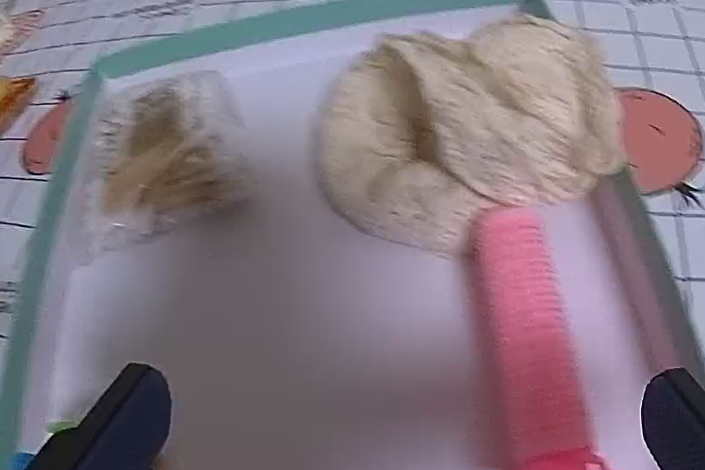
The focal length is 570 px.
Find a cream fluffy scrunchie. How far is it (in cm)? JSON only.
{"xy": [465, 123], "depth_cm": 18.3}
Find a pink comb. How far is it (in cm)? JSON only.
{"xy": [539, 383], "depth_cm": 15.2}
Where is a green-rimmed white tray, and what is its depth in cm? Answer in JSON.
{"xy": [57, 197], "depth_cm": 22.0}
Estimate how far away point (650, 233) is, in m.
0.173
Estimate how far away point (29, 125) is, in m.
0.294
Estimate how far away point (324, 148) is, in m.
0.228
